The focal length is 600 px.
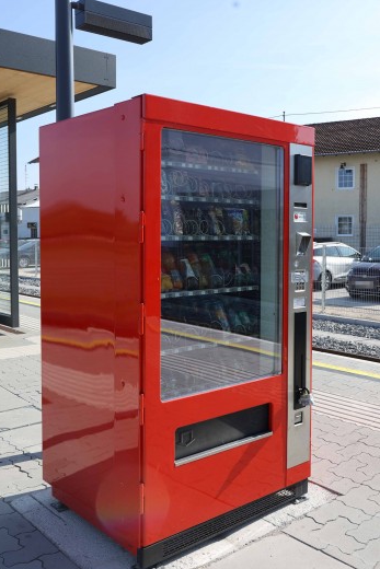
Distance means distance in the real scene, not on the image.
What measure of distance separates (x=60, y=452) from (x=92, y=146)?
1823 mm

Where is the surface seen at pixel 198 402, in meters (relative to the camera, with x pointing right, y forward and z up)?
(0.05, 3.22, -0.63)

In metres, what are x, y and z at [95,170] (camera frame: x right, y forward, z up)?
(-0.50, 3.23, 0.61)

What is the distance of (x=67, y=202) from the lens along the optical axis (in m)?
3.50

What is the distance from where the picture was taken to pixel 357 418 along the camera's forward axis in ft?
18.2

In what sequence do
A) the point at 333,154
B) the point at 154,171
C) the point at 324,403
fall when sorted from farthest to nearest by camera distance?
1. the point at 333,154
2. the point at 324,403
3. the point at 154,171

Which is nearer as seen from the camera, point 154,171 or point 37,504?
point 154,171

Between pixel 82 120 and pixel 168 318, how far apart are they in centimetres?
118

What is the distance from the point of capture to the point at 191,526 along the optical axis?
126 inches

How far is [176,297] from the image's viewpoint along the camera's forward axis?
328cm

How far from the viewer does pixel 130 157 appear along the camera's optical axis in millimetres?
2929

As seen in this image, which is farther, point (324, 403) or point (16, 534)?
point (324, 403)

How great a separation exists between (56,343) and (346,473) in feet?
7.39

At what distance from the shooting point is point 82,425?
343cm

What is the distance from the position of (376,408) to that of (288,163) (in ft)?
10.5

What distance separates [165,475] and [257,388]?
79 centimetres

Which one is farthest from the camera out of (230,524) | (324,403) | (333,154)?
(333,154)

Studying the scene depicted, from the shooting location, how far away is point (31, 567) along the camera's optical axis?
310 cm

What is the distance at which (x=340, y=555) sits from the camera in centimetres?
317

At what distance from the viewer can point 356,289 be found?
1306 cm

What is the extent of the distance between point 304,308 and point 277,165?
886 mm

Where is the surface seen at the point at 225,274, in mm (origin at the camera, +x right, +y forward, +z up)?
(216, 3702, 64)

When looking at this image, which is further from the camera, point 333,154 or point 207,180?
point 333,154
